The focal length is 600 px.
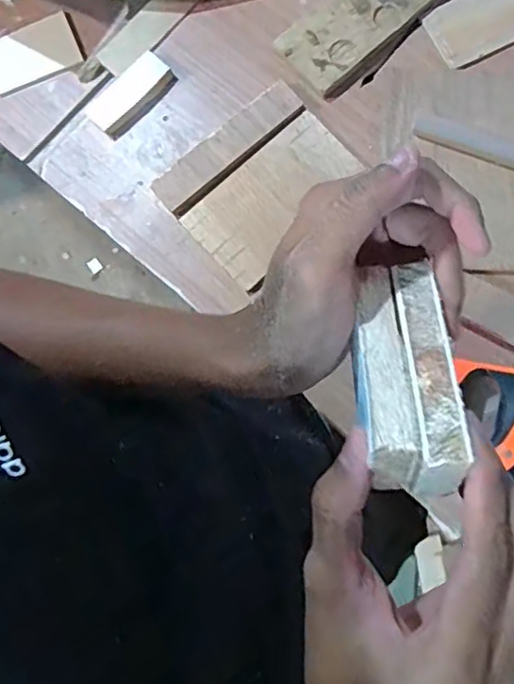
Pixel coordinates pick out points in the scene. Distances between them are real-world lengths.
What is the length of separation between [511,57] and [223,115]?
0.361 m

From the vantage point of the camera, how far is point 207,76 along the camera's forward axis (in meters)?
0.710

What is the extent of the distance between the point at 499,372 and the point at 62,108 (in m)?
0.601

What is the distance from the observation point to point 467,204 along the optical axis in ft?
0.766

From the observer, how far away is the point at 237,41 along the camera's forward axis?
70.2 centimetres

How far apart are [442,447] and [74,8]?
29.18 inches

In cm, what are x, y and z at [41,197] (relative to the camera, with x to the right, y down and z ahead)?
(-52.5, -36.4, 151.0)

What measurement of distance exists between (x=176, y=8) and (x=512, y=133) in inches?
17.48

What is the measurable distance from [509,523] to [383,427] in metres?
0.053

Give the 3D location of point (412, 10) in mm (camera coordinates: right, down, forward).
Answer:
(190, -408, 668)

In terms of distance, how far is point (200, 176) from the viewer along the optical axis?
2.284 ft

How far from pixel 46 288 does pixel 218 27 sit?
1.682ft

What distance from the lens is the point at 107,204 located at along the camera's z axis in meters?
0.726

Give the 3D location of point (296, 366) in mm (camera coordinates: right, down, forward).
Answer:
(17, 8, 251)

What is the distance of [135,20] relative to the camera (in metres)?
0.713

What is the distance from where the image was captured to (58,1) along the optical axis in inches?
28.44

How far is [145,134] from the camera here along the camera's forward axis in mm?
722

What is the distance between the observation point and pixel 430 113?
66.4cm
